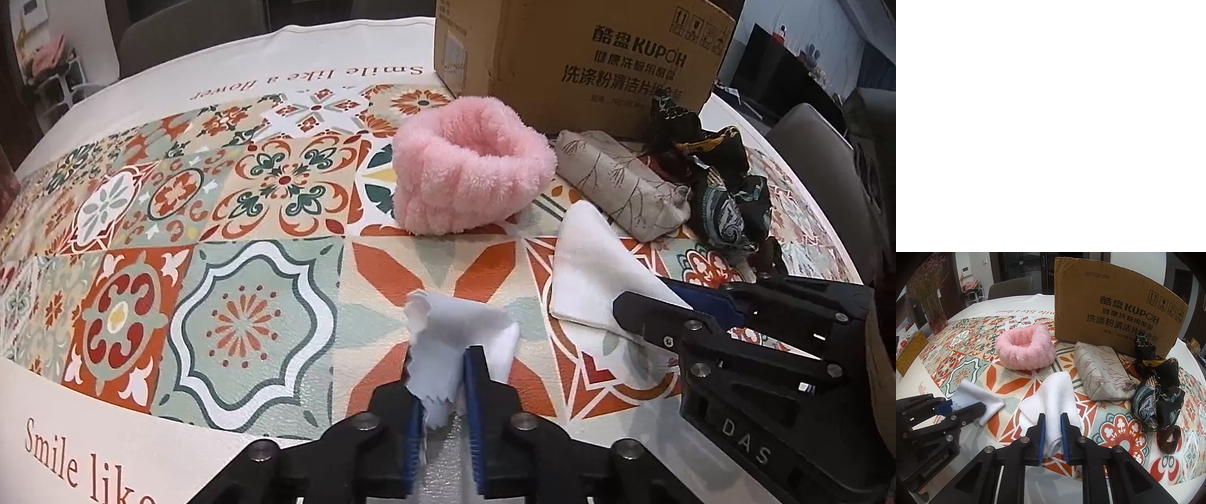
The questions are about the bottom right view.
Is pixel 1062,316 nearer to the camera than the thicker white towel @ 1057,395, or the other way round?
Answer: The thicker white towel @ 1057,395 is nearer.
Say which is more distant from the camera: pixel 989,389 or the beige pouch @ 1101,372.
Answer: Pixel 989,389.
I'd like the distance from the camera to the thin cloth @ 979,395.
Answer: Around 4.7 inches.
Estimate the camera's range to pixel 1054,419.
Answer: It's roughly 4.3 inches from the lens.
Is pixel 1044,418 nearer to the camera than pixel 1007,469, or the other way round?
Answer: Pixel 1007,469 is closer.
